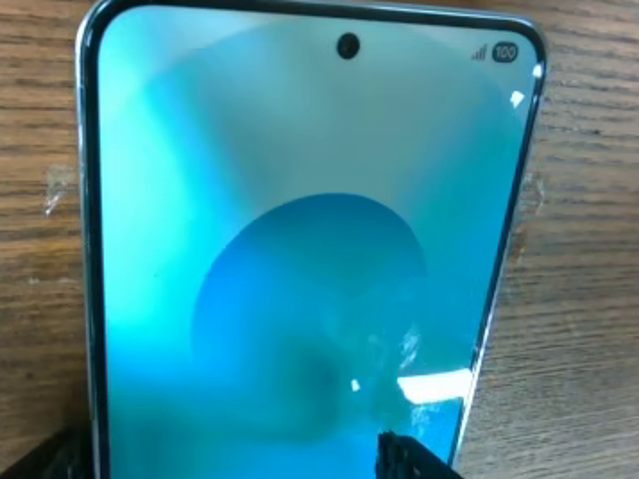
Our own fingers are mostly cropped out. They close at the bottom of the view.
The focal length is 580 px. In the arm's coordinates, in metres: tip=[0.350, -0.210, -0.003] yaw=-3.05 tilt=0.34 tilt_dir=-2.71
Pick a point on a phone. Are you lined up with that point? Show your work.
Phone: pixel (305, 122)
Spot straight below the gripper: (231, 456)
Gap right in the picture: about 0.010 m
Gap up in the picture: about 0.055 m
Picture right, in the arm's axes = (cos(yaw), sin(yaw)) = (cos(-3.05), sin(-3.05)) = (-0.996, -0.091)
Picture up, in the arm's axes = (-sin(yaw), cos(yaw)) = (0.091, -0.996)
Move = gap right * picture right + gap up * picture up = 0.010 * (-0.996, -0.091) + 0.055 * (0.091, -0.996) = (-0.005, -0.056) m
Target = tip + move = (0.350, -0.210) + (-0.005, -0.056) = (0.345, -0.266) m
Distance to move = sqrt((-0.005)^2 + (-0.056)^2) = 0.056 m
Lined up (within 0.02 m)? 0.056 >= 0.02, so no
